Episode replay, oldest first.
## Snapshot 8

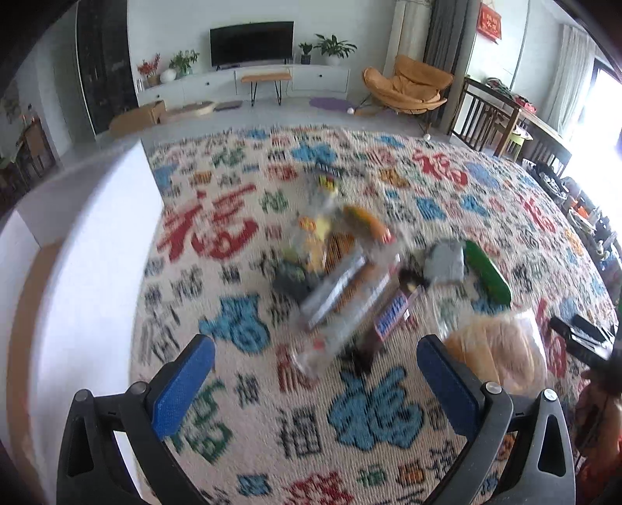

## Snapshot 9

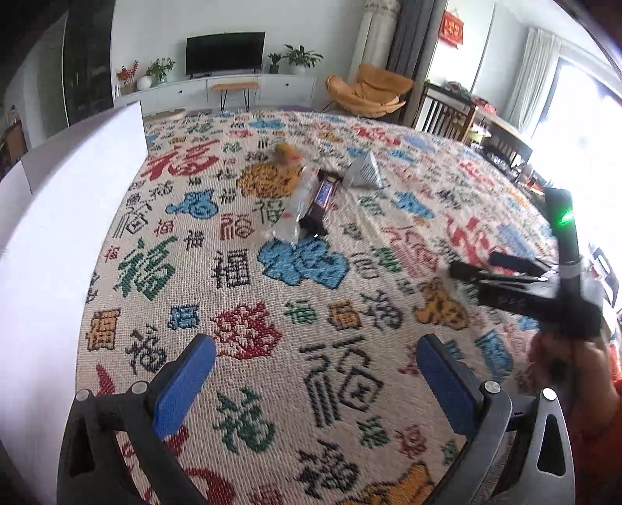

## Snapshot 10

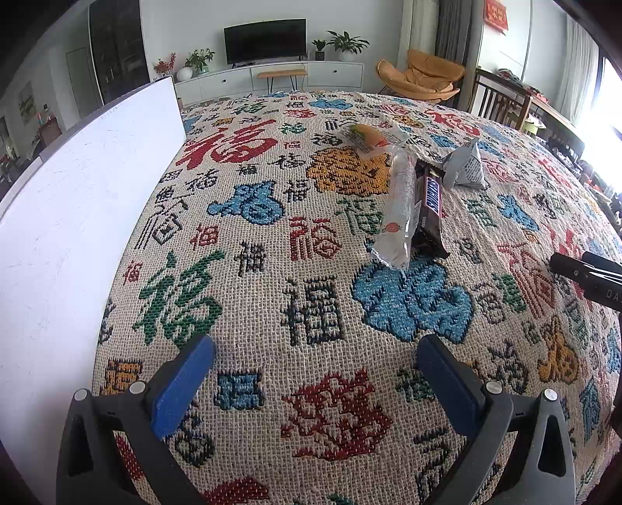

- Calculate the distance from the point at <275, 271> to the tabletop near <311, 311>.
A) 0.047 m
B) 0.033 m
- B)
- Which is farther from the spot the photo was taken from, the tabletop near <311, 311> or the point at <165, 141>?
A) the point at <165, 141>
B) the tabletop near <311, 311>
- A)
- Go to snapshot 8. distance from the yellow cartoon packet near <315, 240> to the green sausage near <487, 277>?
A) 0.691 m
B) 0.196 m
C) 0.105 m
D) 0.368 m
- B)
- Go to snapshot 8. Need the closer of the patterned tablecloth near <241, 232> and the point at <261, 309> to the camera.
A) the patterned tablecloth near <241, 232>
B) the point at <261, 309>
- B)
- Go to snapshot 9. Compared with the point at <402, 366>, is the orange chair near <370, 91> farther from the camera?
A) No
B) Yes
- B)
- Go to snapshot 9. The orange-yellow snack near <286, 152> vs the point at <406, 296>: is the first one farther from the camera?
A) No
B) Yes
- B)
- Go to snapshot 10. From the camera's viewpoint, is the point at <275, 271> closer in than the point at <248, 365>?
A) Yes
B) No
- B)
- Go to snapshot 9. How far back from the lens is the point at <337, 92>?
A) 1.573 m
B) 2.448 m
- A)
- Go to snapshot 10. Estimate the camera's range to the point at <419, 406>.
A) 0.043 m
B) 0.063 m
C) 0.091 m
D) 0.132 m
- C)
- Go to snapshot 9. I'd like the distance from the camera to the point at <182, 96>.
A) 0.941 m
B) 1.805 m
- B)
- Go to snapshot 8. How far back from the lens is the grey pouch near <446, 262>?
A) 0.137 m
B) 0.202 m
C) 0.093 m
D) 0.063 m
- B)
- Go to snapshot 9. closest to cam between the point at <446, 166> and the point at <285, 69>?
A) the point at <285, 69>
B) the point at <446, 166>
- B)
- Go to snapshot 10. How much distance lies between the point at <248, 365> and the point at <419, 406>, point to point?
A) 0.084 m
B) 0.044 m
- A)
